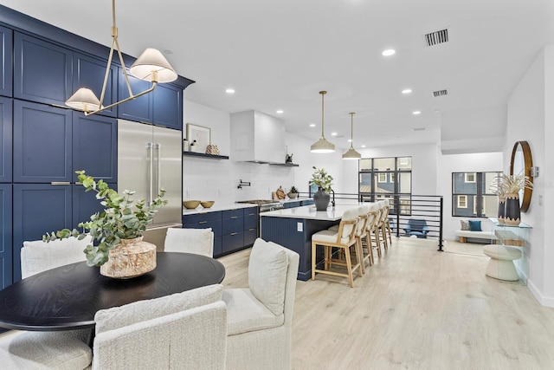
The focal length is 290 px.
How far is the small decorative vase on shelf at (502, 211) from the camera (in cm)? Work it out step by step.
Opposite edges: (501, 195), (501, 224)
True span ≈ 38.0 cm
Span in pixels = 224 - 195 = 29 px
Depth = focal length · true span / span in pixels = 290 · 38.0 / 29 = 380.0 cm
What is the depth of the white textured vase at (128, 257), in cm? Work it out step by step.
Opposite edges: (99, 266), (156, 257)
True span ≈ 33.1 cm
Span in pixels = √((156 - 99)² + (266 - 257)²) = 58 px
Depth = focal length · true span / span in pixels = 290 · 33.1 / 58 = 165.5 cm
